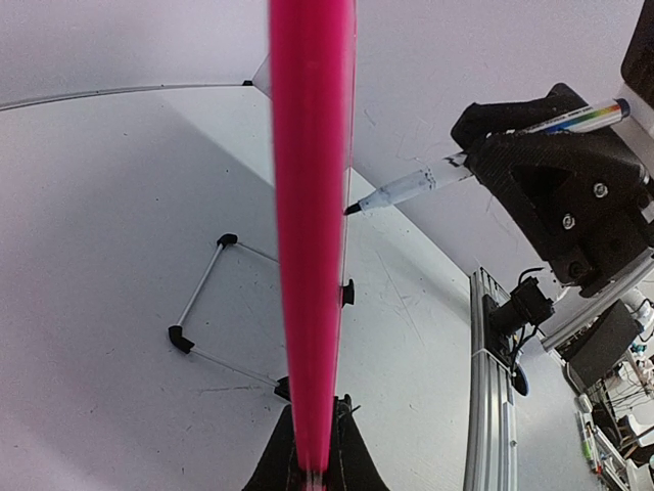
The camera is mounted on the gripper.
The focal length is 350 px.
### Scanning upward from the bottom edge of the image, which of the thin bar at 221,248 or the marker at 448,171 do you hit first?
the thin bar

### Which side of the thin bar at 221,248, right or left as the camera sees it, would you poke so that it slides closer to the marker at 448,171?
left

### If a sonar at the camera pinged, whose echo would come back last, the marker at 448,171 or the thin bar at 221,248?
the thin bar

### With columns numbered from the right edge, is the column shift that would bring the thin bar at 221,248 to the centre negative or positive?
negative

